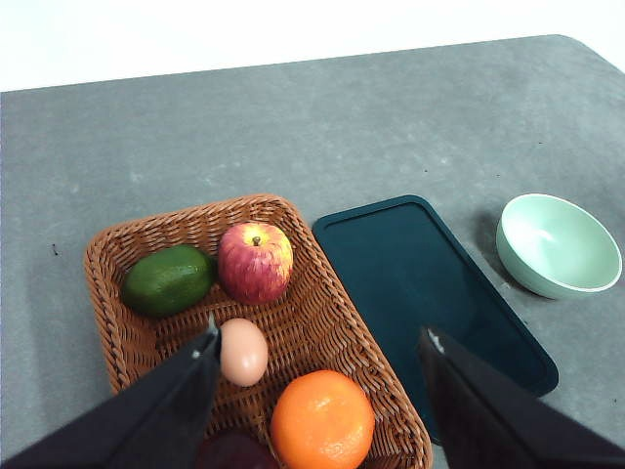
Prompt: What's the depth of the dark fruit at (234, 452) in this frame?
Response: About 11.7 inches

Prompt: Tell me the distance from the viewpoint to the apple at (256, 262).
Response: About 15.3 inches

Prompt: camera to the avocado at (169, 279) distance pls
Response: About 15.1 inches

